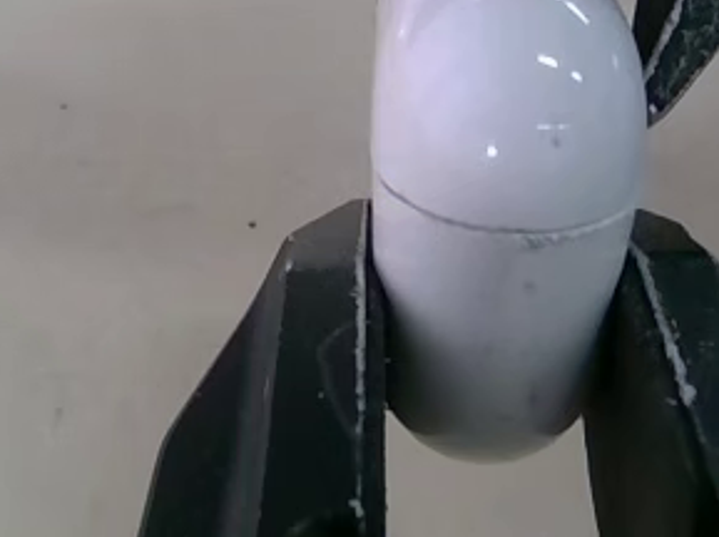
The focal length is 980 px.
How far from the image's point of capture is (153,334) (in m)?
0.16

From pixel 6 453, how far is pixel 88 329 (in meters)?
0.03

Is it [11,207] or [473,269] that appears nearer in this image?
[473,269]

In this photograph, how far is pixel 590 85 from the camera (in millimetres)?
67

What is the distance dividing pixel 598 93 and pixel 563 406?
2.6 cm

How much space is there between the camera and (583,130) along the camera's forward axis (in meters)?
0.07

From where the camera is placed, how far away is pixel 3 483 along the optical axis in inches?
5.55

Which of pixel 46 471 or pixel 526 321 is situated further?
pixel 46 471

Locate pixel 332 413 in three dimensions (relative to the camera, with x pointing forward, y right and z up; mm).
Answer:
(65, -2, -9)

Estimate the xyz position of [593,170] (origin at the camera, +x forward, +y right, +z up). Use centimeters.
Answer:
(6.7, 1.6, 0.7)

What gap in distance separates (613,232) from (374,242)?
0.062ft

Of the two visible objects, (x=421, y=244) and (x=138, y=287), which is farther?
(x=138, y=287)

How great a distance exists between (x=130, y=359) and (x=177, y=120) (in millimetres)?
64

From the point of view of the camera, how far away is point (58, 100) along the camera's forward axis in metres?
0.20

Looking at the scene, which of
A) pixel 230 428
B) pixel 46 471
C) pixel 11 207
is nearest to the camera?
pixel 230 428

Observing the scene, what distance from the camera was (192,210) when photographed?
18.5cm

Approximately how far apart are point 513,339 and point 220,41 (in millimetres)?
170

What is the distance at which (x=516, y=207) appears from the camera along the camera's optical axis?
6.6cm

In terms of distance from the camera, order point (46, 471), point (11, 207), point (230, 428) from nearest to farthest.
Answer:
point (230, 428), point (46, 471), point (11, 207)

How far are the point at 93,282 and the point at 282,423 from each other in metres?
0.11

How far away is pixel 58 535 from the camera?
0.448ft

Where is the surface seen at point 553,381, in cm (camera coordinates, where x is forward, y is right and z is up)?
(7.6, 1.5, -0.9)

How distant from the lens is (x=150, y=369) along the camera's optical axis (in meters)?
0.16
